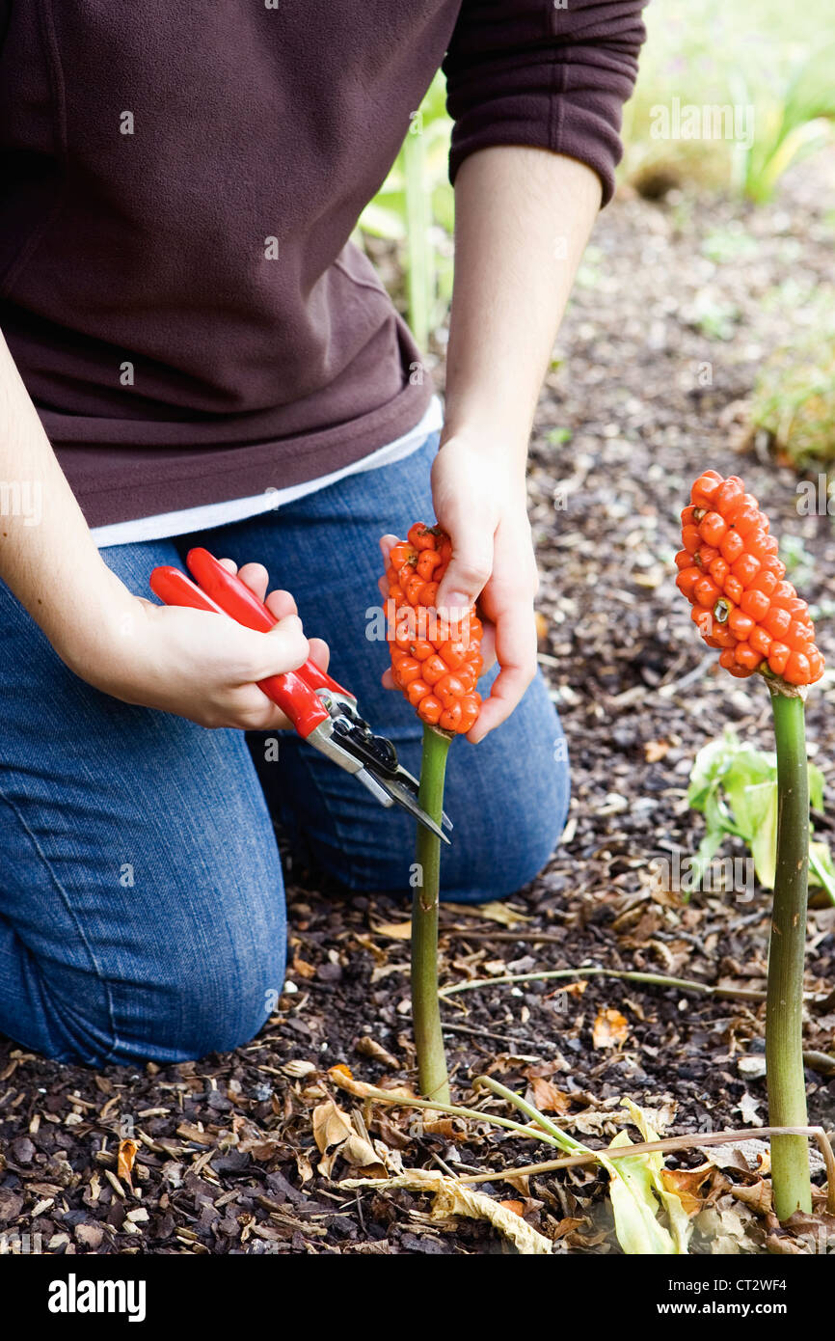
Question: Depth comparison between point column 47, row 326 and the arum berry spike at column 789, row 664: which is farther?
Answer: Point column 47, row 326 is deeper.

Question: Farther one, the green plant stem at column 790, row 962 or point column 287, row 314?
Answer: I think point column 287, row 314.

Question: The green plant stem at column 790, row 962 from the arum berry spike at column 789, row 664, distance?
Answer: About 15.7 centimetres apart.

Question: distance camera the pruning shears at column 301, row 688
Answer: Estimated at 102.3 centimetres.

